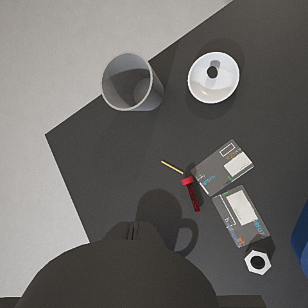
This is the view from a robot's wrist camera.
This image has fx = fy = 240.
Which one is deeper in the image, the cup seen at (131,83) or the nut seen at (255,266)?
=> The cup.
Which one is deeper in the image, the spot at pixel (99,174) or the cap seen at (212,72)?
=> The spot at pixel (99,174).
Camera-to-bolt seen at (191,192) range? Say it as you would aloud.
=> Three hundred ninety millimetres.
Could you work out the distance between the cap seen at (212,72) and the bolt seen at (191,192)? Say it as you would aloud.
=> One hundred ninety-three millimetres.
the depth at the spot at pixel (241,55)? Say it as you would aloud.
=> Three hundred seventy millimetres.
Of the two, the bowl seen at (216,85) and the spot at pixel (18,77), which is closest to the camera?
=> The bowl seen at (216,85).
Please report the distance between the lens and the spot at pixel (299,302). Say it as you would aloud.
=> Three hundred forty-eight millimetres.
What depth would a depth sensor at the camera report for the card seen at (222,167)? Say it as you would aloud.
=> Three hundred eighty-three millimetres.
